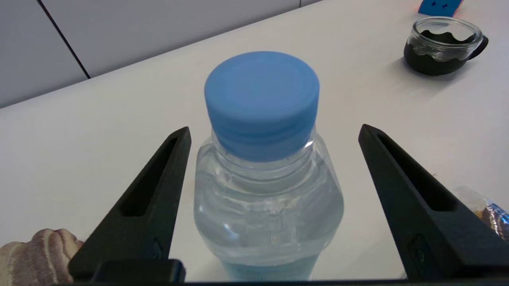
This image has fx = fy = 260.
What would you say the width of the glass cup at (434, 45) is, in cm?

About 10 cm across.

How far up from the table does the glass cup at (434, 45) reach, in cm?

Its top is 5 cm up.

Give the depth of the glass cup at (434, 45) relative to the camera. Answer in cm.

The camera is 31 cm from the glass cup at (434, 45).

